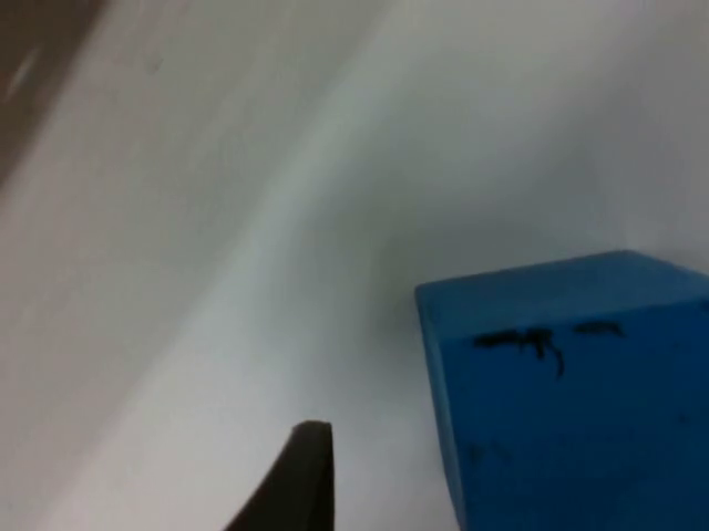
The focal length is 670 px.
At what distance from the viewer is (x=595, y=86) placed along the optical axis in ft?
0.507

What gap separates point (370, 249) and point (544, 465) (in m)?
0.066

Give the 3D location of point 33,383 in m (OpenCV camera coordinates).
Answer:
(-0.078, 0.024, 0.166)

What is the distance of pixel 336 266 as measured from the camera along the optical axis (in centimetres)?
16.1

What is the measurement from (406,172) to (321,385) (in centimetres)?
5.6

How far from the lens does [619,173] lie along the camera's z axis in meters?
0.157

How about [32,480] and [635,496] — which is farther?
[32,480]

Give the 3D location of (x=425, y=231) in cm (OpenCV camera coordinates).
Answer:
(1.7, -1.3, 16.0)

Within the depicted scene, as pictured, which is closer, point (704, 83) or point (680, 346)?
point (680, 346)

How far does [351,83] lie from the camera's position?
15.5cm

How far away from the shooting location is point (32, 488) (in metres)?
0.170

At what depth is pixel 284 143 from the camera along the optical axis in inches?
6.17

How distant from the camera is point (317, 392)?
0.166 m

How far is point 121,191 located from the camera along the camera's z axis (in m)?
0.159

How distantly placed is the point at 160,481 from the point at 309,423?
0.236 feet

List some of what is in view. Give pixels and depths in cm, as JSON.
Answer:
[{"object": "blue cube", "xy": [576, 387], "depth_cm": 11.3}]

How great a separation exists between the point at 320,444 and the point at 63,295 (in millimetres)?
89
